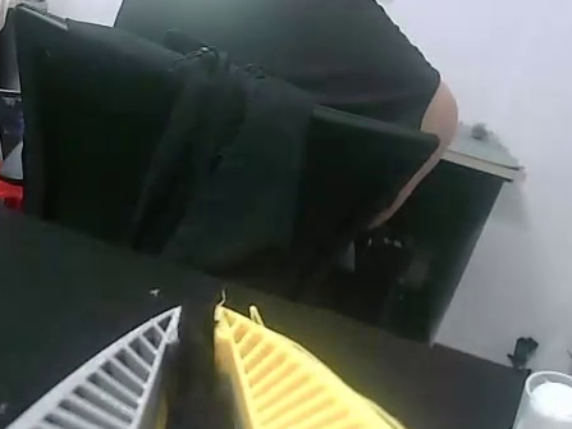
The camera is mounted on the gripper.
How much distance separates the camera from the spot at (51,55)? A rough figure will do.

2 feet

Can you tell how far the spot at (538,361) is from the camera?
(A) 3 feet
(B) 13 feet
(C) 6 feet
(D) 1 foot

(C) 6 feet

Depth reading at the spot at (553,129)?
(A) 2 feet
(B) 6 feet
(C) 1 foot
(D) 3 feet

(B) 6 feet

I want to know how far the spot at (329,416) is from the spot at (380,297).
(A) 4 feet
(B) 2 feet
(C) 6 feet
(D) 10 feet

(C) 6 feet

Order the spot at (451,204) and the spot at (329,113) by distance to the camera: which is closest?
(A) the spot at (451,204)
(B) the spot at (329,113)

(B) the spot at (329,113)

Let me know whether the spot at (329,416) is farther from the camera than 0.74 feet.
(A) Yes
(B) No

(B) No

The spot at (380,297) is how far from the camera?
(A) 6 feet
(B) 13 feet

(A) 6 feet

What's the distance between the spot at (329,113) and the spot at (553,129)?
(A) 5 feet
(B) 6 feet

(A) 5 feet

